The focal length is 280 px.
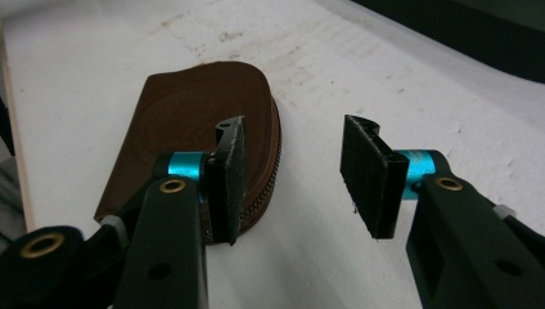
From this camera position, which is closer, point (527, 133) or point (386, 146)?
point (386, 146)

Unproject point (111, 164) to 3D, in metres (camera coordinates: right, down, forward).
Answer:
(-0.101, 0.006, 0.175)

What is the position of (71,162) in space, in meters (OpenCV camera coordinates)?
(-0.130, 0.005, 0.180)

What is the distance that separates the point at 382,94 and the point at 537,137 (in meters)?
0.082

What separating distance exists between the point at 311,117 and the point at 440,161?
98 mm

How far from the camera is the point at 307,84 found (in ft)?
0.634

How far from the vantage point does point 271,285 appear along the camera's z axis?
4.82 inches

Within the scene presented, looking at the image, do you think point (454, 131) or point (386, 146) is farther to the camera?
point (454, 131)

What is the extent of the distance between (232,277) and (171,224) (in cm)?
7.7

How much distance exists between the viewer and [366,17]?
23.2 centimetres

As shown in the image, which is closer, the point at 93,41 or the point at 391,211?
the point at 391,211

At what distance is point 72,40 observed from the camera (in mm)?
271

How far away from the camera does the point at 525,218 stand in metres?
0.125

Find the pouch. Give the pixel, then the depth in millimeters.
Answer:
(194, 122), 148 millimeters

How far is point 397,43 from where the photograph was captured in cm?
20.7

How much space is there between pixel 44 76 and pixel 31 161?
99 mm

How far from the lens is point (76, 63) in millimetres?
247

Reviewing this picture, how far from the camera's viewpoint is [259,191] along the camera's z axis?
0.120 m
